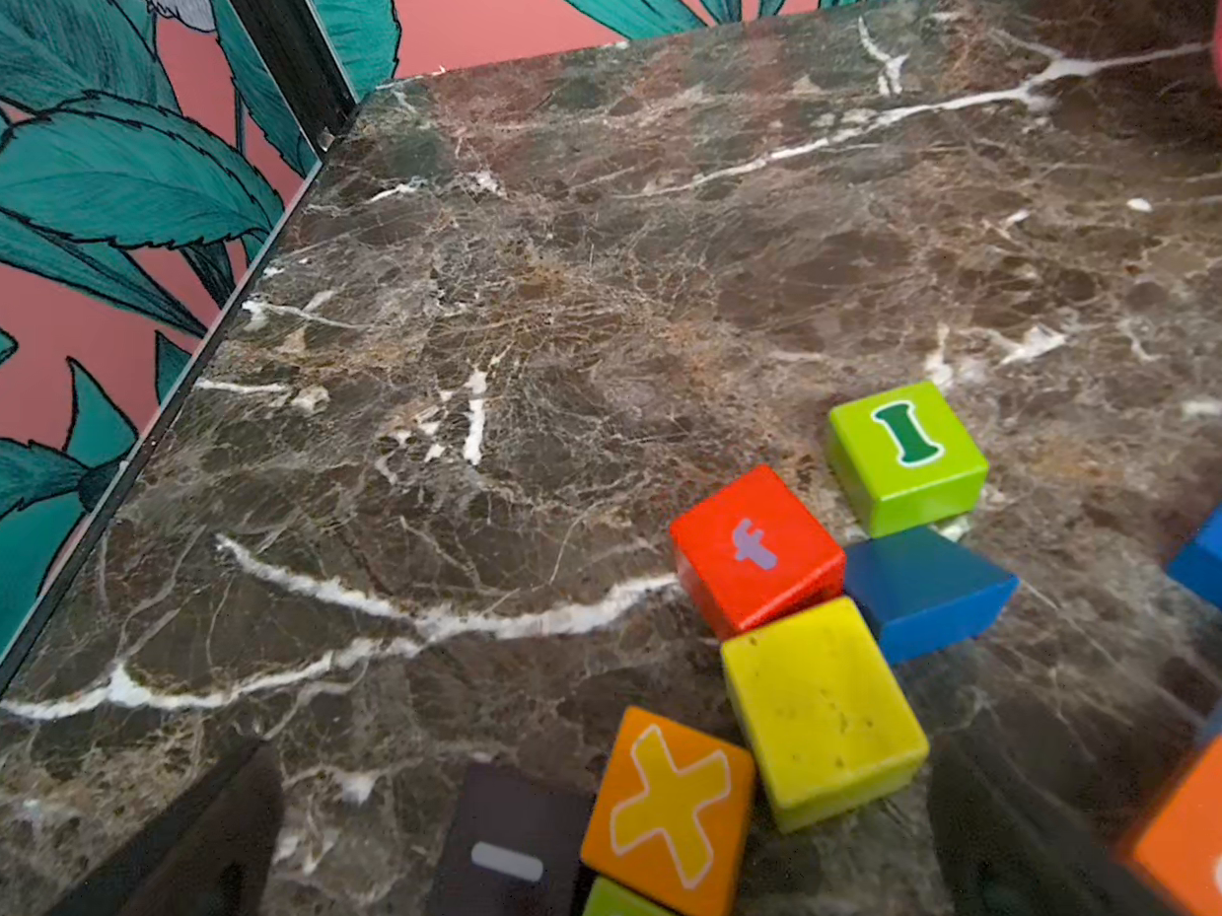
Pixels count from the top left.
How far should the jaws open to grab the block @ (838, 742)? To fit around the block @ (838, 742), the fingers should spread 3.0 centimeters.
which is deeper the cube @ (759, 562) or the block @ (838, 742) For the cube @ (759, 562) versus the block @ (838, 742), the deeper object is the cube.
